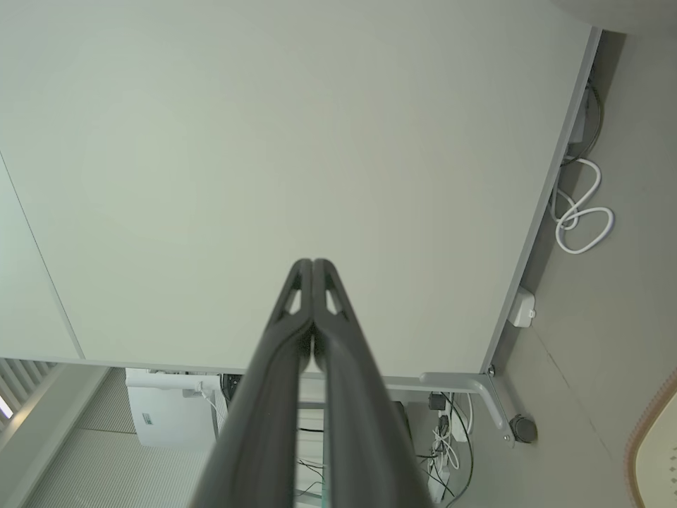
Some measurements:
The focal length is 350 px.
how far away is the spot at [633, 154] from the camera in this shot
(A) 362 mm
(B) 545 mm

B

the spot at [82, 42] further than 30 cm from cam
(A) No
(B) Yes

B

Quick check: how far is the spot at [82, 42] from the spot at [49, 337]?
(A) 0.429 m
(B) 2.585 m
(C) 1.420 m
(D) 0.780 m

D

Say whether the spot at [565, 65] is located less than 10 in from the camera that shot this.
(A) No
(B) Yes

A

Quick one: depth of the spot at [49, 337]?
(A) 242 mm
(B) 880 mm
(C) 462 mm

B

